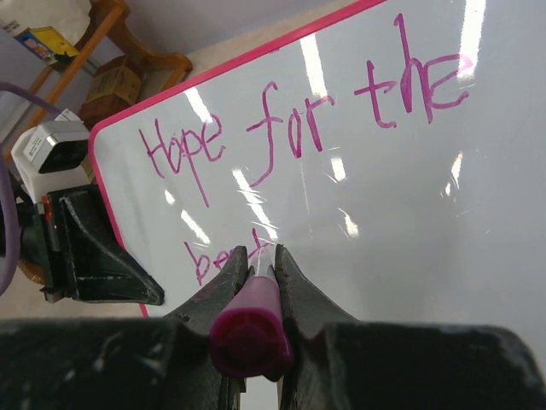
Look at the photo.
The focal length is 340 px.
Question: Estimate how far pixel (107, 39) lies from pixel (75, 21) in the physical scene. Roughly is fine.
Answer: 182 mm

Question: Which would the camera see as farther away: pixel (167, 184) or pixel (519, 297)?
Answer: pixel (167, 184)

Question: What's the depth of pixel (107, 39) in this frame? Roughly is fine.
Answer: 731 mm

Question: Find the distance between pixel (75, 21) and the camera. Roughly is fine.
Answer: 560 mm

Question: Can you tell me which is farther away, pixel (392, 181) or pixel (177, 17)?
Answer: pixel (177, 17)

Question: Quick one: depth of pixel (470, 96)? Roughly is fine.
Answer: 170 mm

